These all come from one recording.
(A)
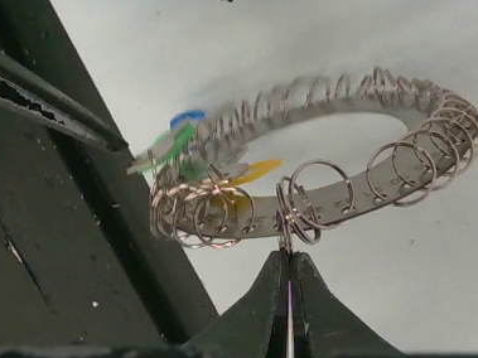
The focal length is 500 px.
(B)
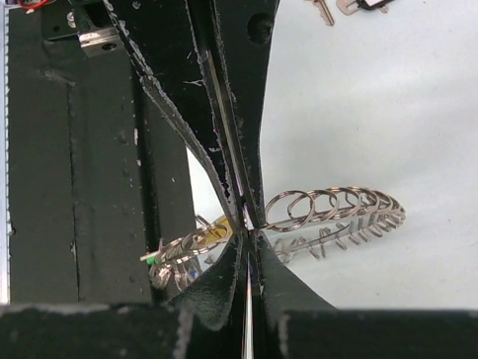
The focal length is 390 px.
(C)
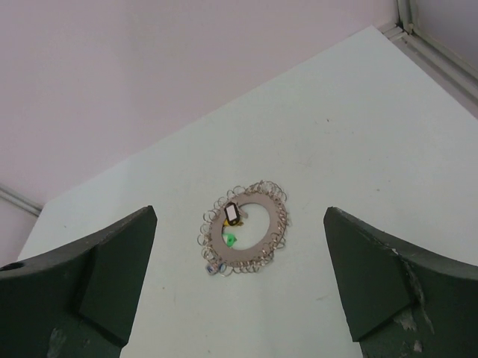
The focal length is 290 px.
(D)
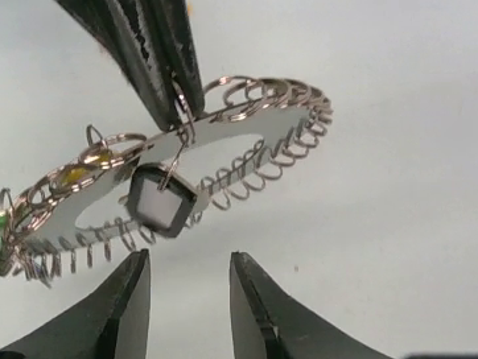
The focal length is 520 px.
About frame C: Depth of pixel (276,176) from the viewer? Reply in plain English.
Estimated at 19.7 inches.

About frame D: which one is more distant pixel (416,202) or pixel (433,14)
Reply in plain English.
Pixel (433,14) is further.

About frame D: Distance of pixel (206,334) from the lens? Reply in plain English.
I'd estimate 15.6 inches.

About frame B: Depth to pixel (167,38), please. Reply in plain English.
Estimated at 4.2 inches.

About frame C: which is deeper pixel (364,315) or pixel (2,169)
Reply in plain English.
Looks like pixel (2,169).

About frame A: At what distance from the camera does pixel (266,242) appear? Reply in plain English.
Depth: 12.6 inches.

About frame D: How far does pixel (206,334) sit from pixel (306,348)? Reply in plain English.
My estimate is 13.1 inches.

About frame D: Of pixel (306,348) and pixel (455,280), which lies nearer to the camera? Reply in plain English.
Pixel (306,348) is closer.

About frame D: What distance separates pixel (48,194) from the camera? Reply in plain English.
Close to 6.2 inches.

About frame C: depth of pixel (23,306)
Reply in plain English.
2.4 inches.

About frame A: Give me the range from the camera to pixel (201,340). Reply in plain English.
3.3 inches, roughly.

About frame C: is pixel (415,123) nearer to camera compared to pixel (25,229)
yes

